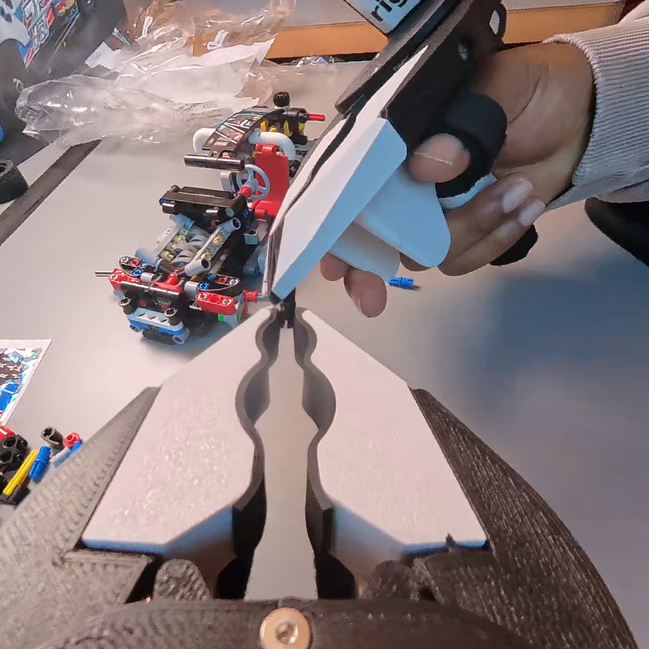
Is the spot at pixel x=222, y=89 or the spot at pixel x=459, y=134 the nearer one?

the spot at pixel x=459, y=134

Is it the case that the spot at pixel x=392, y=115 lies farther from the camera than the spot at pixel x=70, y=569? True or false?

true

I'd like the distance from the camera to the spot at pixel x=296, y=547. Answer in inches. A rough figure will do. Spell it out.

seven inches

